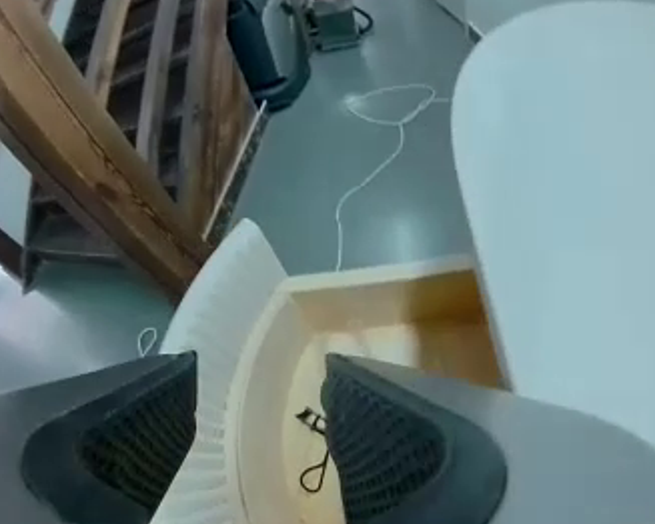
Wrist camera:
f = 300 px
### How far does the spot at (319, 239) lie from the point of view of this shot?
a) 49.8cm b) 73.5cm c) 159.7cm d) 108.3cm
d

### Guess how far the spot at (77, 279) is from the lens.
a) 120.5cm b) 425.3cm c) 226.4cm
a

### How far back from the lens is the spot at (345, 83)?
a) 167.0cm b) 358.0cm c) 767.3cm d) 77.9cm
a

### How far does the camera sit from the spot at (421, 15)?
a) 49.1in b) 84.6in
b

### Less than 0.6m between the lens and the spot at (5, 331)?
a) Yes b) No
b

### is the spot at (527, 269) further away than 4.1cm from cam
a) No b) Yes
b

